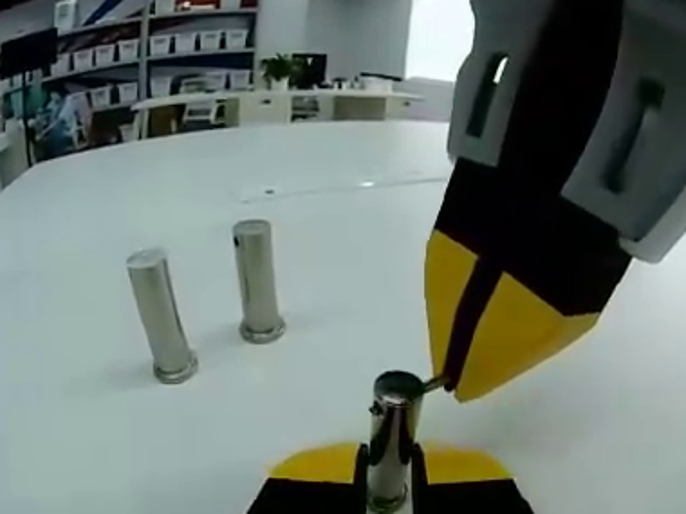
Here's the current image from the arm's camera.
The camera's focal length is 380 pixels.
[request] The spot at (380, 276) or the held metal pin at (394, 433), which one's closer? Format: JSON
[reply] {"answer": "held metal pin at (394, 433)"}
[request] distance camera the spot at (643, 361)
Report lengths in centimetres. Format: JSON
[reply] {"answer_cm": 18.4}
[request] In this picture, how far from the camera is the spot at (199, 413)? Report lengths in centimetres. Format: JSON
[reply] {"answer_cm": 15.7}
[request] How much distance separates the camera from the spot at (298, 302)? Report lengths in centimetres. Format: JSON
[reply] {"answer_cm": 24.3}
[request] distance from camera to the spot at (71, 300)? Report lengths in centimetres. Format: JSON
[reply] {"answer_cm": 23.1}
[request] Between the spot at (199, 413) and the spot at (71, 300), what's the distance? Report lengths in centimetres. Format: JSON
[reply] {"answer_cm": 16.0}
